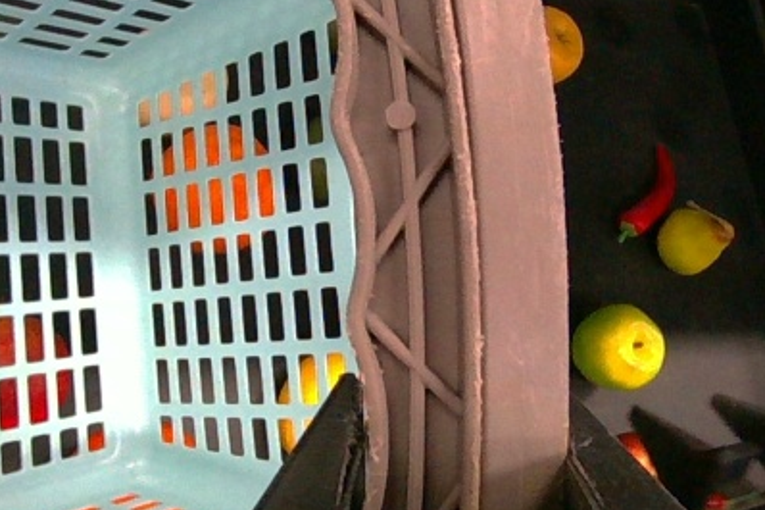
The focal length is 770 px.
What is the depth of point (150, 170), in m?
0.367
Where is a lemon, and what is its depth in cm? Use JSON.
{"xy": [617, 341], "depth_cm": 69.2}
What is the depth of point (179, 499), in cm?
32.9
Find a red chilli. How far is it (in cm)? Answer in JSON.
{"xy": [646, 212], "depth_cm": 83.2}
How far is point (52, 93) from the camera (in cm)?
35.5
